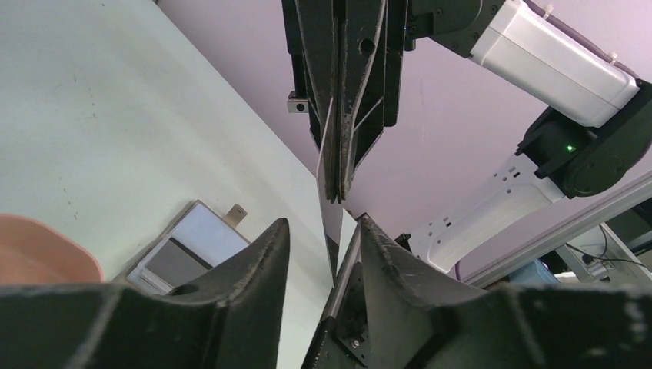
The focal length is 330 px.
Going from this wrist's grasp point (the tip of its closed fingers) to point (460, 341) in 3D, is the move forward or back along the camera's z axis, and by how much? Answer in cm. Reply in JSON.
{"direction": "back", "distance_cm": 10.4}

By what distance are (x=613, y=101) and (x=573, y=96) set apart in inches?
1.60

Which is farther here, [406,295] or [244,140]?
[244,140]

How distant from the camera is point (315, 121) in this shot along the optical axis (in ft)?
0.742

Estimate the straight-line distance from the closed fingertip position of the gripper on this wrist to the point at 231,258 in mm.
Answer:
58

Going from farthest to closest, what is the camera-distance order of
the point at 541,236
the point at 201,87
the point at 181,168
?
the point at 541,236 > the point at 201,87 > the point at 181,168

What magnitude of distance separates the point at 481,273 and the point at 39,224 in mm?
826

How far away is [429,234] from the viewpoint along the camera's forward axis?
47.3cm

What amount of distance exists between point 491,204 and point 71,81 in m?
0.550

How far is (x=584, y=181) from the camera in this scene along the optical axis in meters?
0.358

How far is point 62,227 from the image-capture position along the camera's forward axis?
29.5cm

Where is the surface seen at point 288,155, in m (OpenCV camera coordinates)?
(-0.086, -0.066, 0.727)

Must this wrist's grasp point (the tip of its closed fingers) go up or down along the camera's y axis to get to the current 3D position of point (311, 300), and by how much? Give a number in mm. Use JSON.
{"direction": "down", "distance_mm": 149}

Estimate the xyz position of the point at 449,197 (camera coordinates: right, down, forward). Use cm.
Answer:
(28.5, 2.7, 77.2)

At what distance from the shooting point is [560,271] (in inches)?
34.95

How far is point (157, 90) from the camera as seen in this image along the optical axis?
52.7 centimetres

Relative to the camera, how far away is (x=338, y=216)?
0.585 feet

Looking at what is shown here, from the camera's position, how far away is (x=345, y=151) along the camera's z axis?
170 millimetres

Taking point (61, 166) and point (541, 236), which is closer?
point (61, 166)

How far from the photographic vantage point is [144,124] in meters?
0.455

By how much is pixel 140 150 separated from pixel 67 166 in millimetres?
93

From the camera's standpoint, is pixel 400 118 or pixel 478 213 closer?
pixel 478 213

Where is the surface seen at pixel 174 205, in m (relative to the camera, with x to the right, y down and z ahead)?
(-0.189, 0.025, 0.406)

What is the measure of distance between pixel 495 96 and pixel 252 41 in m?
0.548

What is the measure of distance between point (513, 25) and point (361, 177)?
0.555 meters

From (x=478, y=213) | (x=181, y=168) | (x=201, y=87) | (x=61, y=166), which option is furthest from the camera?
(x=201, y=87)

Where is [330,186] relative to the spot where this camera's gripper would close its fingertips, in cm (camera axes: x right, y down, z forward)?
(0.3, -1.7, 1.9)
